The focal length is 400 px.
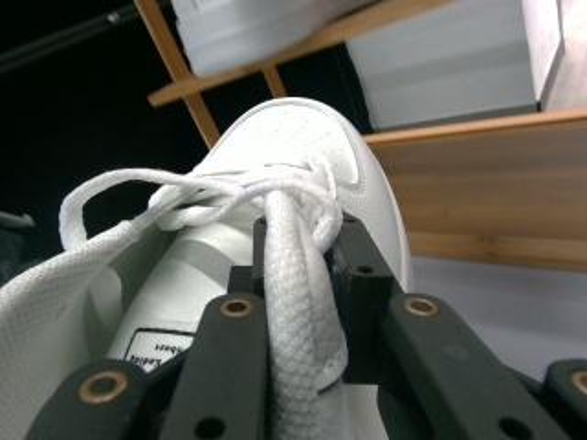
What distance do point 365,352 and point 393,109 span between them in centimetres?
203.4

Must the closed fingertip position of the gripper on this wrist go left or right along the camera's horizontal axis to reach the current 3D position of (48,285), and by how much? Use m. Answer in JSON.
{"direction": "left", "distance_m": 0.060}

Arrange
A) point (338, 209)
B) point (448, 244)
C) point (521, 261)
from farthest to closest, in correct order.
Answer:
1. point (448, 244)
2. point (521, 261)
3. point (338, 209)

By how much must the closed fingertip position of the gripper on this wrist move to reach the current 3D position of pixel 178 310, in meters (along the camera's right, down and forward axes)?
(-0.037, 0.021, 0.008)

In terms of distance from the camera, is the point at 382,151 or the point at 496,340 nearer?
the point at 496,340

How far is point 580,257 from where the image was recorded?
0.263 meters

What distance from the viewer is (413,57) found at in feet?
5.858

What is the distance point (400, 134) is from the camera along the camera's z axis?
0.530 m

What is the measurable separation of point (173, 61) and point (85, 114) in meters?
0.888

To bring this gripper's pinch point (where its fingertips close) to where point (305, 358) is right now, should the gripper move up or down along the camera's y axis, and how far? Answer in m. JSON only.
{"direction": "down", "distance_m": 0.018}

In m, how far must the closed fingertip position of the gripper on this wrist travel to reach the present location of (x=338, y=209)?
0.014

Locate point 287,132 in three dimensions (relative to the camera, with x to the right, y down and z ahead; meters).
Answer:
(-0.003, -0.041, 0.189)

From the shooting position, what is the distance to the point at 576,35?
2.206 m

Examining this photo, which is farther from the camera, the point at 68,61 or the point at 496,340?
the point at 68,61

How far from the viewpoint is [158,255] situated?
0.499 feet

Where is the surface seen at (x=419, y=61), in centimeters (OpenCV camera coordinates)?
(55.1, -69.9, 178.4)

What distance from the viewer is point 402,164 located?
0.467m

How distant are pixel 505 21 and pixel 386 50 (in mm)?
479

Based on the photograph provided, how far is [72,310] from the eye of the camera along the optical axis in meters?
0.099

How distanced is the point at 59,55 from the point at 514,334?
1.286m

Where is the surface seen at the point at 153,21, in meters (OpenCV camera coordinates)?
(-0.147, -0.208, 0.407)

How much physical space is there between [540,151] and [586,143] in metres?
0.034

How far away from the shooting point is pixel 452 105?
182.3 cm

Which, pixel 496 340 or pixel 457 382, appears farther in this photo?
pixel 496 340

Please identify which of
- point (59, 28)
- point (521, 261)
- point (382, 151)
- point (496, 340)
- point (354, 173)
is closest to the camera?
point (354, 173)

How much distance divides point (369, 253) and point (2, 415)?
0.085m

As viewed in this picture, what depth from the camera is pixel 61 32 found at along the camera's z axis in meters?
1.093
